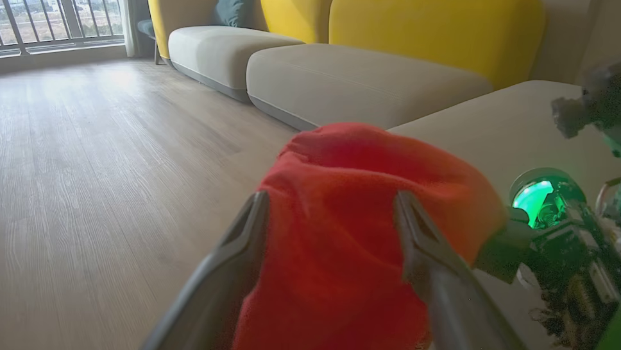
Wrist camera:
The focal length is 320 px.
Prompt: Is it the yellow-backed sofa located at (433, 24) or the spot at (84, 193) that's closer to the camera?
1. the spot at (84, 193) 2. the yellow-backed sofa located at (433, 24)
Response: 1. the spot at (84, 193)

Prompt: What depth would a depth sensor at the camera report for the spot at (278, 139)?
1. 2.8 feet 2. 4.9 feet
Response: 2. 4.9 feet

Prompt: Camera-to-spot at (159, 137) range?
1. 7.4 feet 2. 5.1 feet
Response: 2. 5.1 feet

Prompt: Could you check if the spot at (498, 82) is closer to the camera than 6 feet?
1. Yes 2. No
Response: 1. Yes

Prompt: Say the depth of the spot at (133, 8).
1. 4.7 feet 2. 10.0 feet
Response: 2. 10.0 feet

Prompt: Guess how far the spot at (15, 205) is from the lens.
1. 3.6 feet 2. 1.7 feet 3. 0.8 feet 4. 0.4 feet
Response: 1. 3.6 feet

